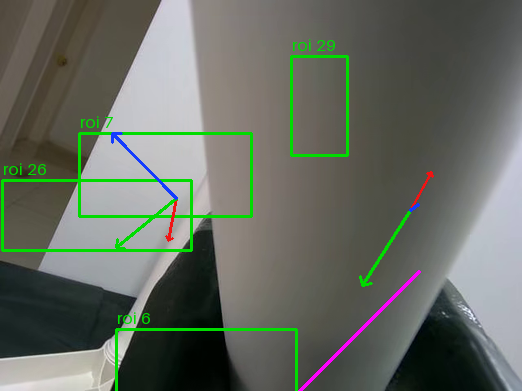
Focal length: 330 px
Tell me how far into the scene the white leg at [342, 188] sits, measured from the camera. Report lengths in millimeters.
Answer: 55
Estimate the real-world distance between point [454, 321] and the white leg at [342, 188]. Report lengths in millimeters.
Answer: 38
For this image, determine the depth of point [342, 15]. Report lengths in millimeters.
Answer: 46
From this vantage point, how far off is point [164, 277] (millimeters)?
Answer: 66
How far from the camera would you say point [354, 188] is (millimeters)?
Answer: 55
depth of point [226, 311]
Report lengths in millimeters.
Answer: 64
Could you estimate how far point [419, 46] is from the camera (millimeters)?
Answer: 47
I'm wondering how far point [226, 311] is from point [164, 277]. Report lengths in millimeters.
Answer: 14
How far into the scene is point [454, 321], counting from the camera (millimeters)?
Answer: 66
